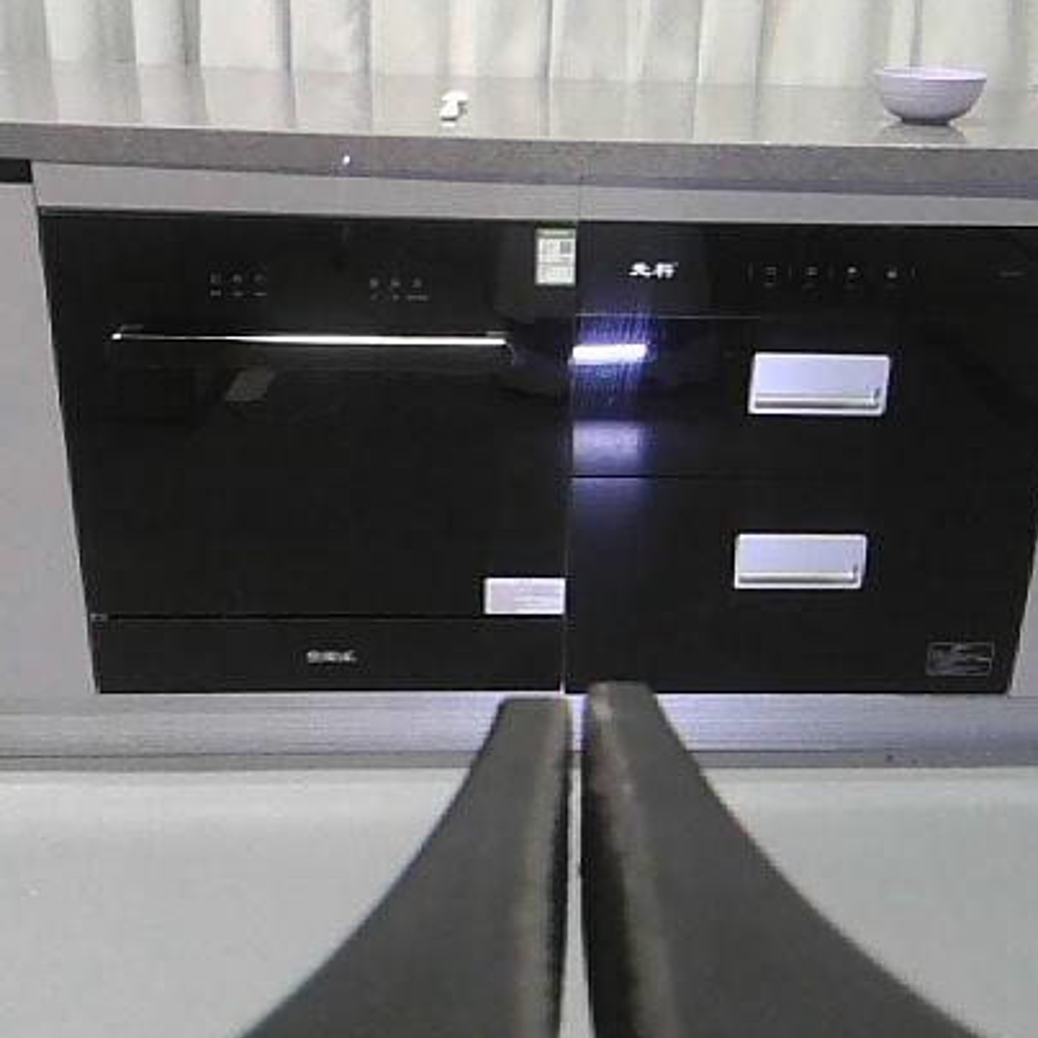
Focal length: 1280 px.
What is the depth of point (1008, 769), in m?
1.692
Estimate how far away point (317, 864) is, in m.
1.484
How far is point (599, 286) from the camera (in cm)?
144.6
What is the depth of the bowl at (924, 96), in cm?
145.7
